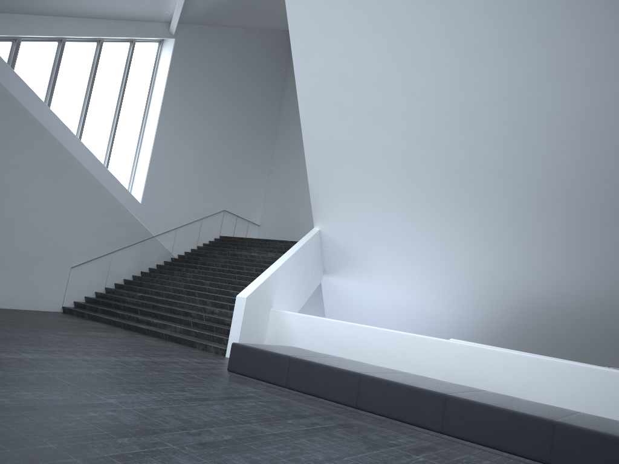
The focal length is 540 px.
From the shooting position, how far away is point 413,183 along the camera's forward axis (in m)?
12.7

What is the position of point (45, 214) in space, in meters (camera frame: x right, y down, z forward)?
(-7.03, -0.46, 14.25)

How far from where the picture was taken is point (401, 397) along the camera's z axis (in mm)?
6385

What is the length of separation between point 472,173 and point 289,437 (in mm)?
7687

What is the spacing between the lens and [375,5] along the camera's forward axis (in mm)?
10230

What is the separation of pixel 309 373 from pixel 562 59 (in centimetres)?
628

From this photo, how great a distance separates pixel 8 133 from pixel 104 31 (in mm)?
4465

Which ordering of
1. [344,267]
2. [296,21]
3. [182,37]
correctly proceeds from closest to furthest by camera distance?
[296,21]
[344,267]
[182,37]

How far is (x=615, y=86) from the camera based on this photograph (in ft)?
27.0

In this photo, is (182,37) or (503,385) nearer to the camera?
(503,385)

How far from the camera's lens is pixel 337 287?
60.8ft

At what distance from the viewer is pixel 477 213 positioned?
11.8 metres

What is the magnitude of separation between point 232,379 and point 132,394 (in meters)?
2.20

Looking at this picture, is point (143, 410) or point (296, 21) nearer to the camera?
point (143, 410)

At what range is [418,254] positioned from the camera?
14.2 metres

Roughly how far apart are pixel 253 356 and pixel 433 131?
244 inches

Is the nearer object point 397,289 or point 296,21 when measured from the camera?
point 296,21

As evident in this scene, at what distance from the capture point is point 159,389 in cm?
658

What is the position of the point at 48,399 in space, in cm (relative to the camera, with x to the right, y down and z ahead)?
(-254, 163, 521)

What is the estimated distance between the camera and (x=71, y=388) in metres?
5.87

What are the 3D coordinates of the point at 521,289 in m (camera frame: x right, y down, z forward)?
(4.92, 1.32, 12.41)

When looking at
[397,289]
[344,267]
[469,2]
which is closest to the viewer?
[469,2]

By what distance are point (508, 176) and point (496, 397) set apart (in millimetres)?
5382
